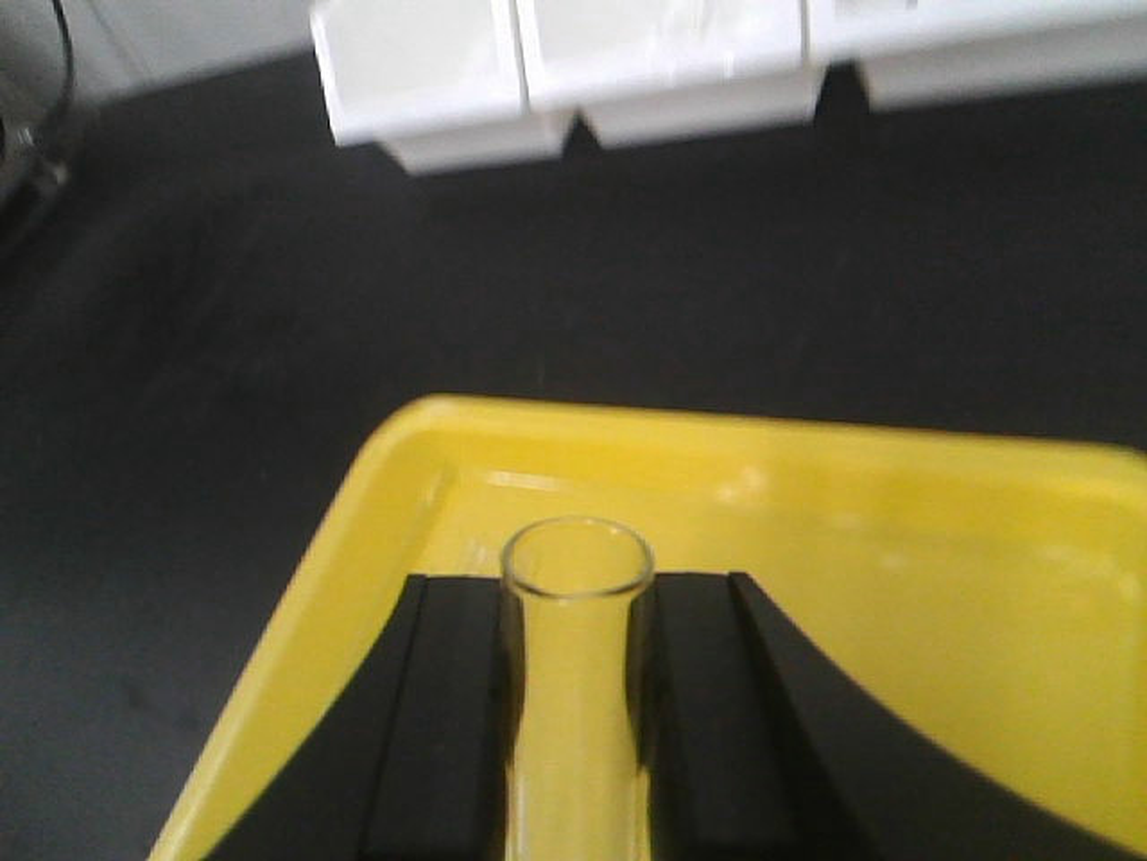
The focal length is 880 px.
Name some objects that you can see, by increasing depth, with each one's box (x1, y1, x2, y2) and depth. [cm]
- yellow tray: [151, 396, 1147, 861]; 28.1 cm
- white plastic container: [806, 0, 1147, 109]; 39.2 cm
- white plastic container: [518, 0, 823, 145]; 44.5 cm
- white plastic container: [312, 0, 572, 172]; 60.3 cm

